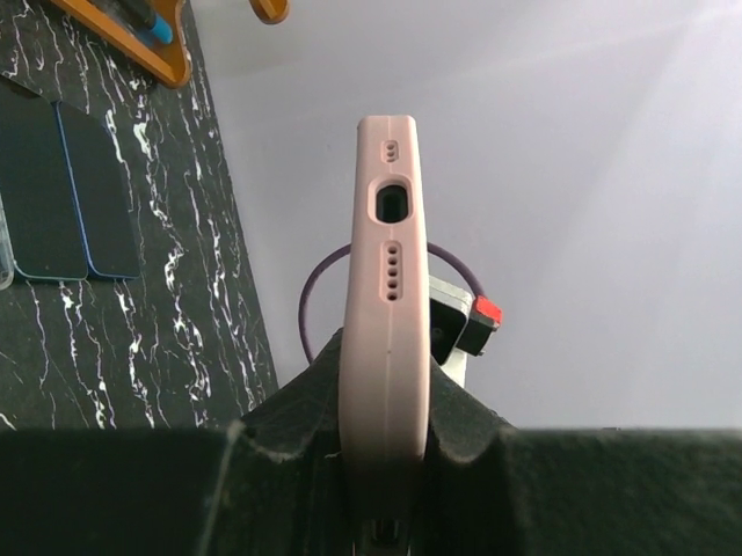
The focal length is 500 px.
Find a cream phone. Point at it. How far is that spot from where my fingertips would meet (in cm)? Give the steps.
Where the fingertips would meet: pixel (378, 342), depth ≈ 14.9 cm
Cream phone: pixel (383, 404), depth ≈ 6.8 cm
Forward = object depth - fingertip depth = 6.8 - 14.9 = -8.1 cm
Right of the fingertips ≈ 0.2 cm
Down from the fingertips ≈ -0.1 cm
Distance = sqrt(forward^2 + right^2 + down^2) = sqrt((-8.1)^2 + 0.2^2 + (-0.1)^2) = 8.1 cm
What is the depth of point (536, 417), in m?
0.768
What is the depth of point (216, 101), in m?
0.794
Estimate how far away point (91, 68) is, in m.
0.460
